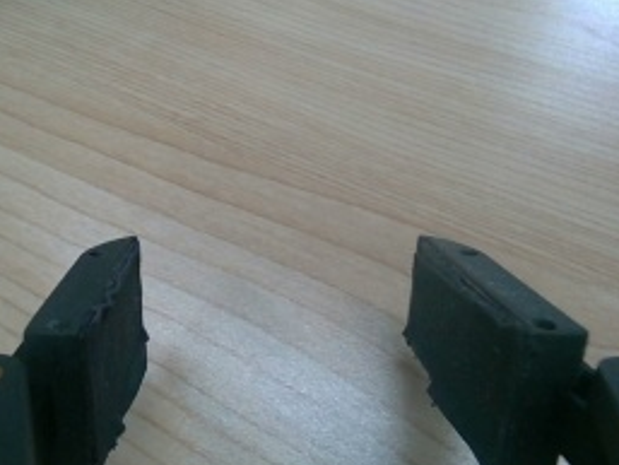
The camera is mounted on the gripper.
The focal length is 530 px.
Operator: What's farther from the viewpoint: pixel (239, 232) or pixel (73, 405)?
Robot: pixel (239, 232)
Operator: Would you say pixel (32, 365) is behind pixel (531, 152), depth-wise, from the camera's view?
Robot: no
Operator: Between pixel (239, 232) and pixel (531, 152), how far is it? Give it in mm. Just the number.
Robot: 82
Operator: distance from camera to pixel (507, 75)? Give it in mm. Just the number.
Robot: 169
